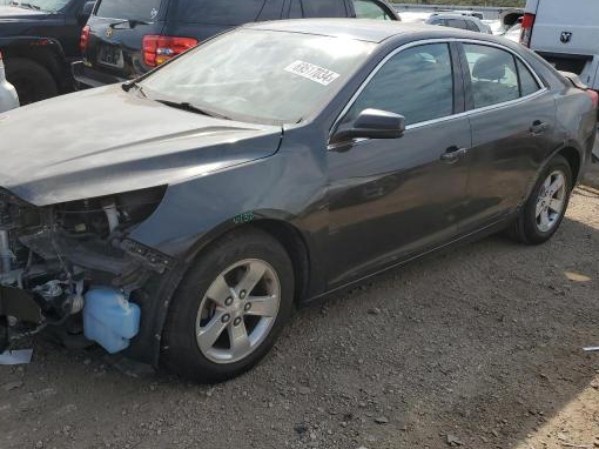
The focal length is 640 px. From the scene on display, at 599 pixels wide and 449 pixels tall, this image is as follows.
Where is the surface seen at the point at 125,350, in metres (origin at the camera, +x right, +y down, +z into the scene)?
(-0.74, 0.53, 2.68)

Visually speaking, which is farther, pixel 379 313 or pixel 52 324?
pixel 379 313

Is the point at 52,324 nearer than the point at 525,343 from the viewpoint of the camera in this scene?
Yes

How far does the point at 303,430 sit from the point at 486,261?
2.50 meters

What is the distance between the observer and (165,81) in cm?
395

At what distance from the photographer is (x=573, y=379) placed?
3.36 metres

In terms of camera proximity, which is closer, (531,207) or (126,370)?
(126,370)

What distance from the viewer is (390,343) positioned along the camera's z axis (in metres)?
3.52

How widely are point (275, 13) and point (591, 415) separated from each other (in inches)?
191

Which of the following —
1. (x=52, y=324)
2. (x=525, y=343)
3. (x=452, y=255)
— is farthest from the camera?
(x=452, y=255)

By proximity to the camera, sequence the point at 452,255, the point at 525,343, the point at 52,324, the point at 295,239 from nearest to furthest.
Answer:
1. the point at 52,324
2. the point at 295,239
3. the point at 525,343
4. the point at 452,255

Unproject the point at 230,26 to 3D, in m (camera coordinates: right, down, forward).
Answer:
(-0.67, -1.92, 6.16)

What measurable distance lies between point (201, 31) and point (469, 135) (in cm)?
303

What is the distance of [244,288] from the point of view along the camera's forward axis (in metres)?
2.92

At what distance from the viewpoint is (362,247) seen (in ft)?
11.2

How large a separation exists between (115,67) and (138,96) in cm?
269

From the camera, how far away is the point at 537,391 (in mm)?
3215

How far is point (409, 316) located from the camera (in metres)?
3.83

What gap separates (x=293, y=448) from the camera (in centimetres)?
265

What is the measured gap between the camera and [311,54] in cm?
359

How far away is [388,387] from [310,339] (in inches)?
20.9

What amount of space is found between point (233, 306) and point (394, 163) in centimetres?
120

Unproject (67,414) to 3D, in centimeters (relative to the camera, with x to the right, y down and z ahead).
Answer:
(-99, 81, 271)
